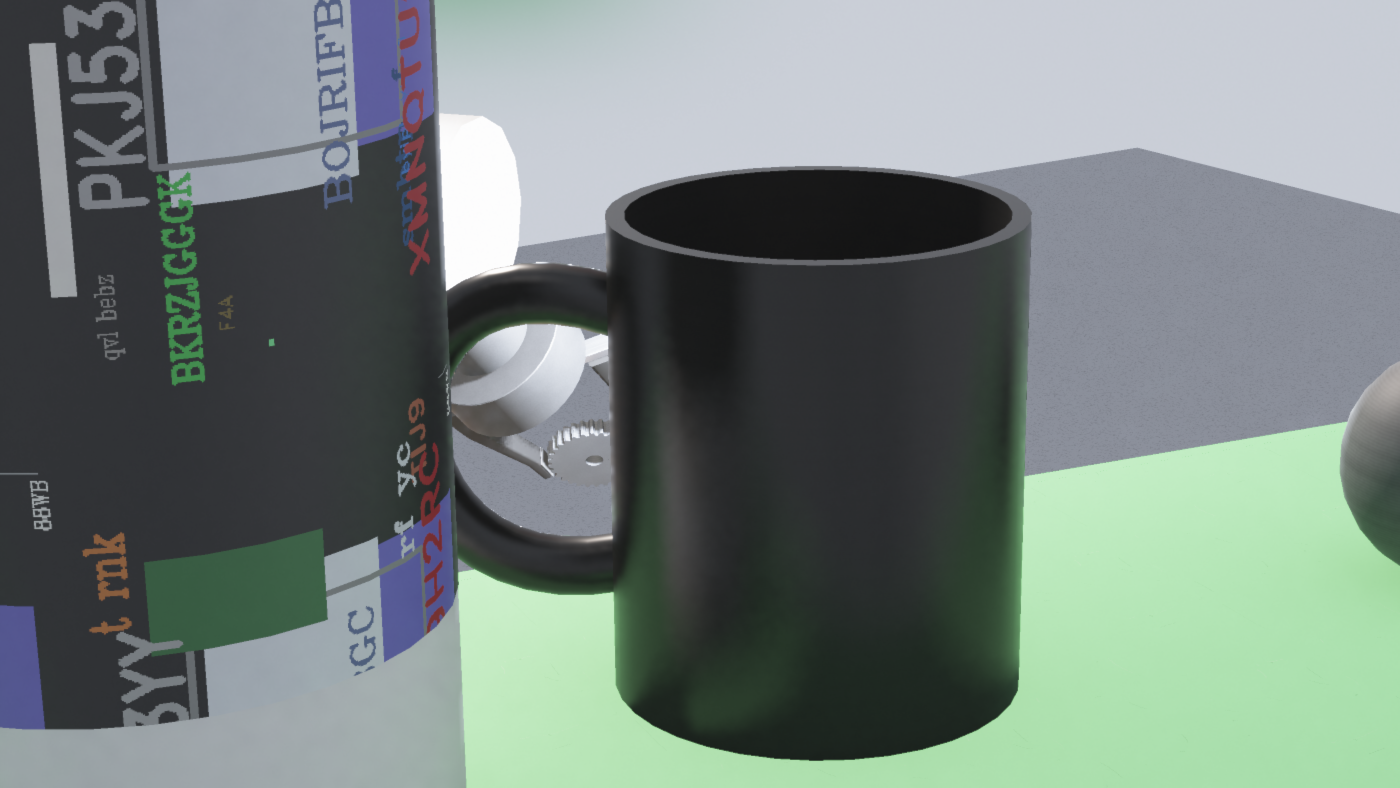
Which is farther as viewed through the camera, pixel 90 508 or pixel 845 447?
pixel 845 447

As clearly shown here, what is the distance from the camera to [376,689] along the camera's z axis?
33.6cm

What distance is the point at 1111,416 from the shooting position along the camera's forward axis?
4.869 metres

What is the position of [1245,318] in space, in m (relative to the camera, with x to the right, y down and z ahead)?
(1.158, -0.160, 5.501)

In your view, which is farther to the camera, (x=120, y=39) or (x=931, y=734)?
(x=931, y=734)

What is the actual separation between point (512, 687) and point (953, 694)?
2.92 inches

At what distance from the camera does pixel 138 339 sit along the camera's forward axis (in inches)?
11.98

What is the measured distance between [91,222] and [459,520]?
132mm

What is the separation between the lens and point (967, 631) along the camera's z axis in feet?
1.317

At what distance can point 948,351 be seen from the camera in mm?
385

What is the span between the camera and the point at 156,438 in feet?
1.012

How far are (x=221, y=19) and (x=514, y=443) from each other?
47.55 inches

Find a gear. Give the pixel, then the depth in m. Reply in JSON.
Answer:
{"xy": [582, 453], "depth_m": 1.511}

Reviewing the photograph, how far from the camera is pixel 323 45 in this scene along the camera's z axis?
30.8cm

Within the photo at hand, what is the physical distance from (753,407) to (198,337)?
10.2cm

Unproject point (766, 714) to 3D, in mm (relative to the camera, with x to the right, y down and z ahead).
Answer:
(10, 49, 398)

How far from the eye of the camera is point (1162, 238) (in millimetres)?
6174

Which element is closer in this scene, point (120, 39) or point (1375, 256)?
point (120, 39)
